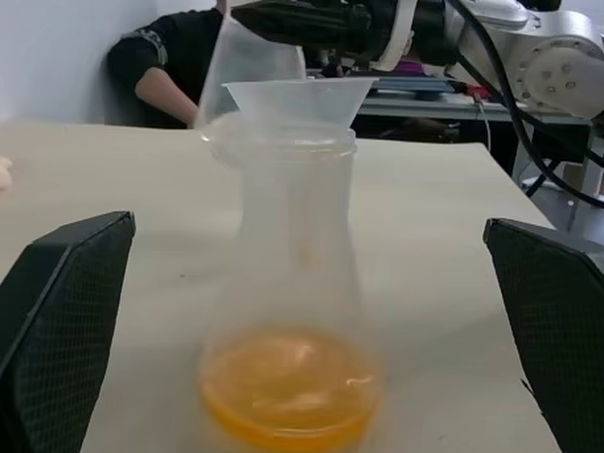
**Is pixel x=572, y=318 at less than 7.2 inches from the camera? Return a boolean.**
true

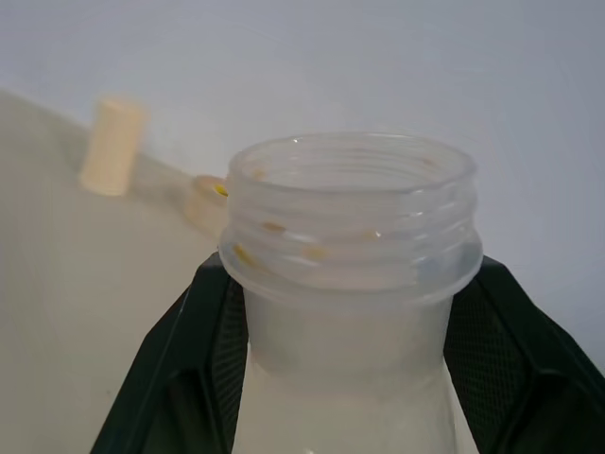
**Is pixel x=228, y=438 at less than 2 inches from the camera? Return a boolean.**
false

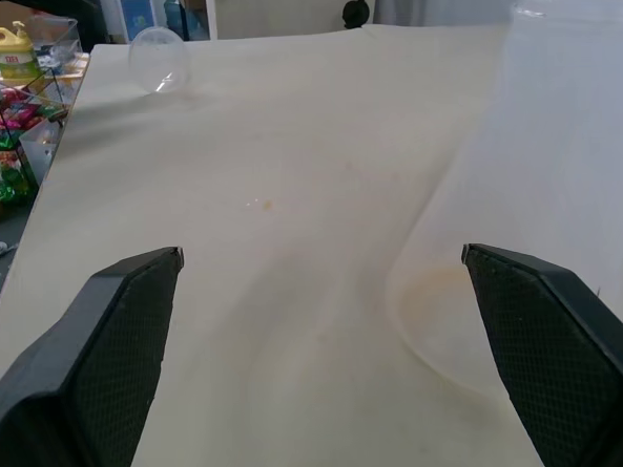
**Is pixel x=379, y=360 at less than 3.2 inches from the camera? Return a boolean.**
false

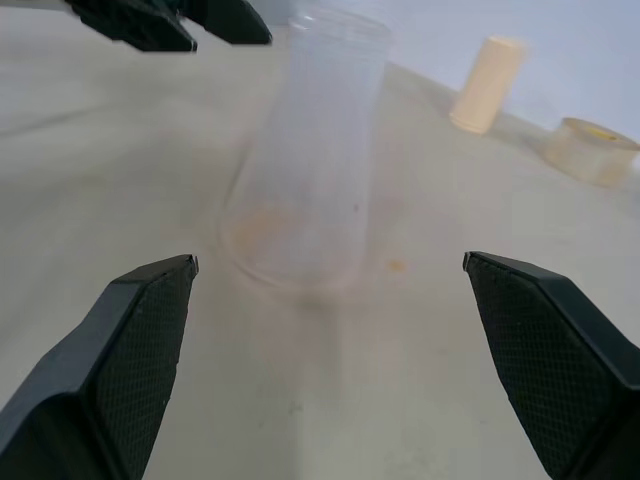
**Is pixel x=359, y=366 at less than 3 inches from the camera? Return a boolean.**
false

